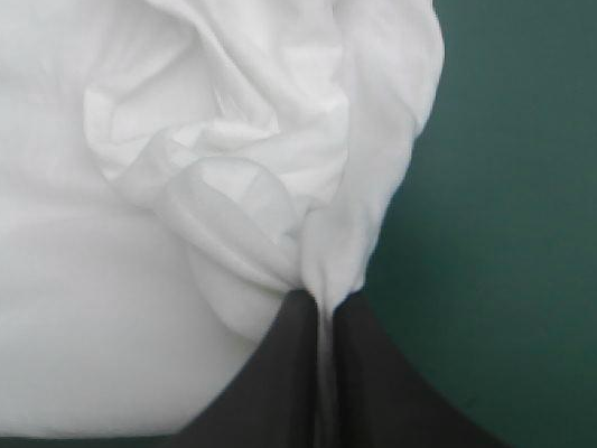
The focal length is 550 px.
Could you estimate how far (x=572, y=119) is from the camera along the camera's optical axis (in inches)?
8.84

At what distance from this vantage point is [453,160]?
232mm

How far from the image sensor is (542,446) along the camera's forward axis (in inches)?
9.43

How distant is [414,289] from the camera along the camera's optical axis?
238 mm

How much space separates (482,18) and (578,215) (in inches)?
3.59

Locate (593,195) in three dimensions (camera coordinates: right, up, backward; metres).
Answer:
(0.122, 0.012, -0.227)

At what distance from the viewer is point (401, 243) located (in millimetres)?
237

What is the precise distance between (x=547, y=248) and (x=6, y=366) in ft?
0.705

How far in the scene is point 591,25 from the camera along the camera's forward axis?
22.0 cm

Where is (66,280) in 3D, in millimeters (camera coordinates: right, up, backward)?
(-85, -20, -208)

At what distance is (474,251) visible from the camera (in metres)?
0.234

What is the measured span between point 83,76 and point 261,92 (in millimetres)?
72

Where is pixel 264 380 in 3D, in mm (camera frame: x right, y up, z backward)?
(-5, -23, -85)

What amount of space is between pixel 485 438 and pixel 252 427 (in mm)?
29

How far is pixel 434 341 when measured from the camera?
0.786 ft

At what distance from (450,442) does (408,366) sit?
0.022 metres

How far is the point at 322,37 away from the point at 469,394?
0.525ft

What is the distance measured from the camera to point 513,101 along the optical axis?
0.226 m
